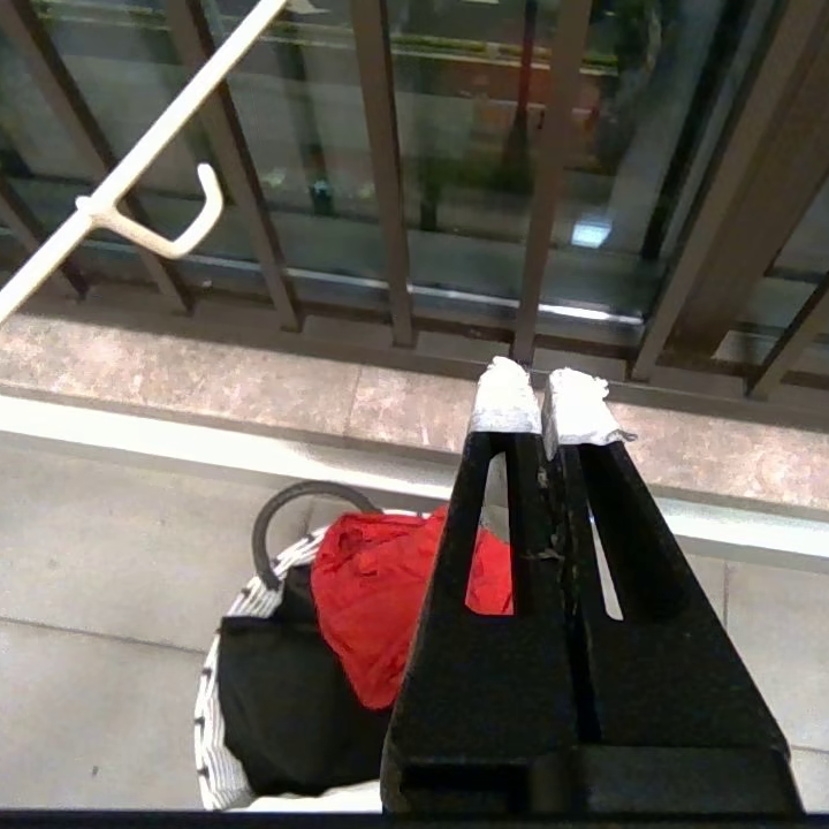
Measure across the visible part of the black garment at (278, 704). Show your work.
Real size ≈ 12.2 cm
Edge pixels: (225, 734), (341, 669)
Apparent size = √((341 − 225)² + (734 − 669)²) = 133 px
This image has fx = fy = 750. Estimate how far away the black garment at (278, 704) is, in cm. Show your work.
Depth = focal length × real size ÷ apparent size = 750 × 12.2 ÷ 133 = 68.8 cm
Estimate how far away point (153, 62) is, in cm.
55.7
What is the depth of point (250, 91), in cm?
57.1
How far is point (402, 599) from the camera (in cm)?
66.5
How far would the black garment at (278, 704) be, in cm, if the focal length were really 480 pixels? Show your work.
Depth = focal length × real size ÷ apparent size = 480 × 12.2 ÷ 133 = 44.0 cm
